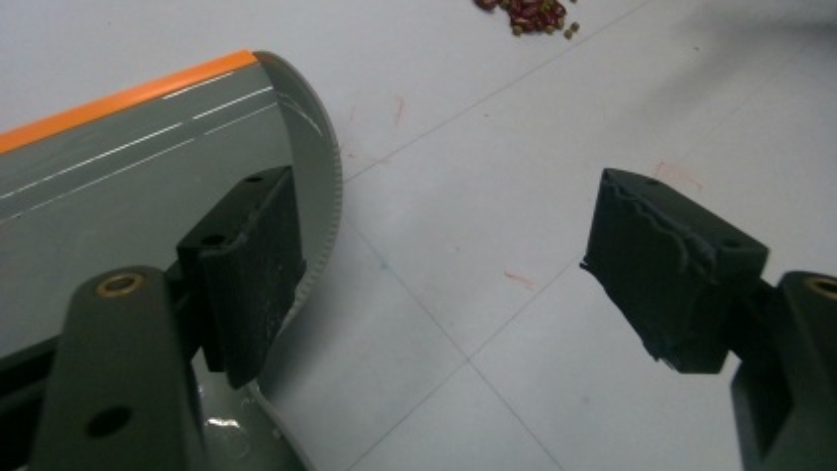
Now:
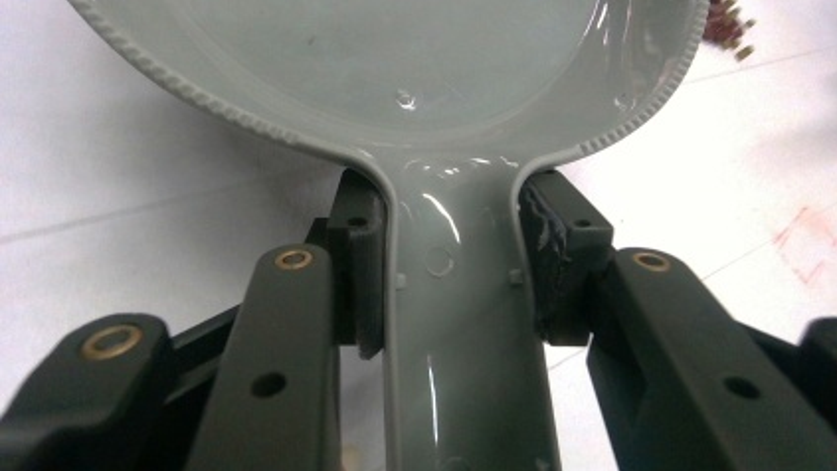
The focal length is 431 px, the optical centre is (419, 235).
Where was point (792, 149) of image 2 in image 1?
[641, 108]
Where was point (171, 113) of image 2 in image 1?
out of view
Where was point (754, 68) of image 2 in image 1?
[588, 40]
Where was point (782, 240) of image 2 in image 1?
hidden
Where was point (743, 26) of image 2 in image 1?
[566, 4]
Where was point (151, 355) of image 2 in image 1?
on the gripper
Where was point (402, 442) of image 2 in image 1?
out of view
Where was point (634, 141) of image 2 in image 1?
[464, 162]
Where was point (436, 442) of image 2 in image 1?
out of view
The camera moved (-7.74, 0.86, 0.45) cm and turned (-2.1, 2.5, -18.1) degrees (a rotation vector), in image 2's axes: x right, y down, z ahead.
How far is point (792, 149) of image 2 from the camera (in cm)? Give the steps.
Match in image 1: (641, 108)
Lens distortion: small
Corrected for the turn = (641, 108) rotated by (2.1, -2.5, 18.1) degrees = (650, 166)
Parallax in x = 650 - 792 = -142 px
Pixels from centre = 650 - 419 = 231 px
Depth = (focal length * move right - pixels from centre * move ahead) / parallax = (431 * (-7.74) - 231 * 0.45) / (-142) = (-3335.94 - 103.95) / (-142) = -3439.89 / (-142) = 24.2 cm
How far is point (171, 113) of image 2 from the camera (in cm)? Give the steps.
Match in image 1: out of view, so can't triangulate
Depth ~ 13.2 cm
